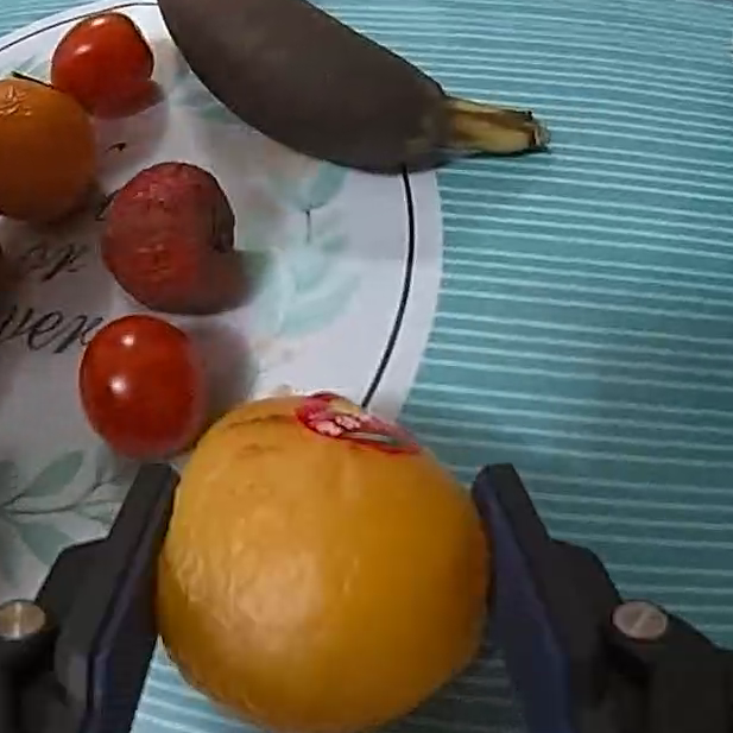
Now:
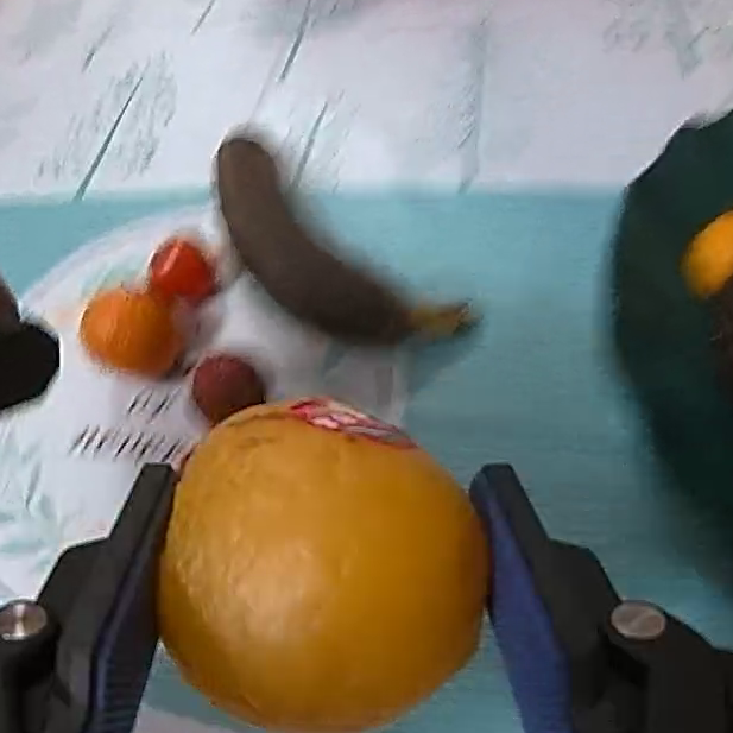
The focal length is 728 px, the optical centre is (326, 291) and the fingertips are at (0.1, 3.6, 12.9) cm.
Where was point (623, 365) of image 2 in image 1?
out of view
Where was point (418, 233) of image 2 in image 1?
[439, 22]
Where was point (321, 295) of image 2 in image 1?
[307, 100]
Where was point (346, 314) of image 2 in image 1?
[344, 125]
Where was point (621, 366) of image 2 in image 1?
out of view
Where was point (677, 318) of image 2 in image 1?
out of view
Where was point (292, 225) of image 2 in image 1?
out of view
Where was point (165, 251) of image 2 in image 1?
[78, 36]
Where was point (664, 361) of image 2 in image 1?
out of view
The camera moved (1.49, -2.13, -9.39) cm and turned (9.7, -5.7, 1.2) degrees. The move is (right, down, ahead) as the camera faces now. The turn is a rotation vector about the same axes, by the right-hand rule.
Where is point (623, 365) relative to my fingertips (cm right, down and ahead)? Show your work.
In image 1: out of view, so can't triangulate
Depth by eye ≈ 21.4 cm
Right of the camera ≈ 9.3 cm
Down from the camera ≈ 2.3 cm
From the fingertips = (right, down, depth) - fingertips = (9.3, 2.3, 21.4) - (0.1, 3.6, 12.9) = (9.2, -1.3, 8.5) cm
Between the fingers? no
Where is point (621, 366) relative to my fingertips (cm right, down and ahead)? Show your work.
In image 1: out of view, so can't triangulate
Depth by eye ≈ 21.3 cm
Right of the camera ≈ 9.2 cm
Down from the camera ≈ 2.4 cm
From the fingertips = (right, down, depth) - fingertips = (9.2, 2.4, 21.3) - (0.1, 3.6, 12.9) = (9.1, -1.2, 8.4) cm
Between the fingers? no
